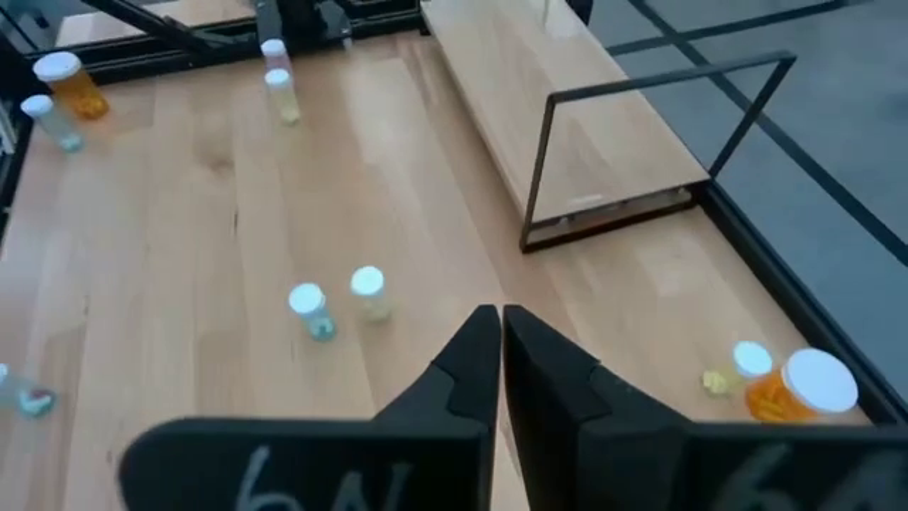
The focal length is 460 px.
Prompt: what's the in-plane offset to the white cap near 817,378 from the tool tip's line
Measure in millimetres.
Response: right by 251, then down by 145

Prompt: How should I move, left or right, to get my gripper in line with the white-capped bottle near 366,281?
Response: left

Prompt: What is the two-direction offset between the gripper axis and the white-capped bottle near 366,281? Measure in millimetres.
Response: left by 82, then down by 98

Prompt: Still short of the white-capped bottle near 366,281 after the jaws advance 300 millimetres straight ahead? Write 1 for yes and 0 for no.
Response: 0

